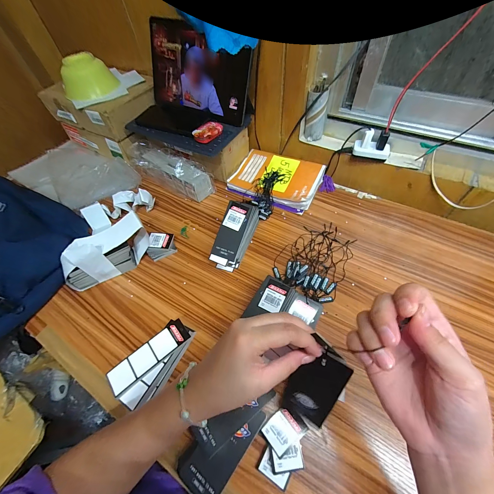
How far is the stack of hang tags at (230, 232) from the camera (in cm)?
45.5
